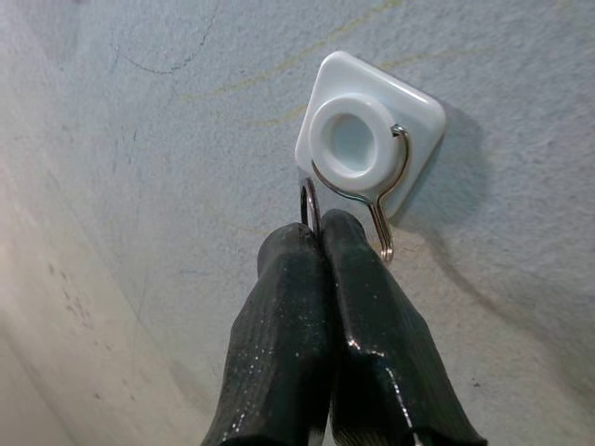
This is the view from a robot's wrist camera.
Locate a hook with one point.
(367, 150)
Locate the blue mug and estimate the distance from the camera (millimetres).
Can't see any blue mug.
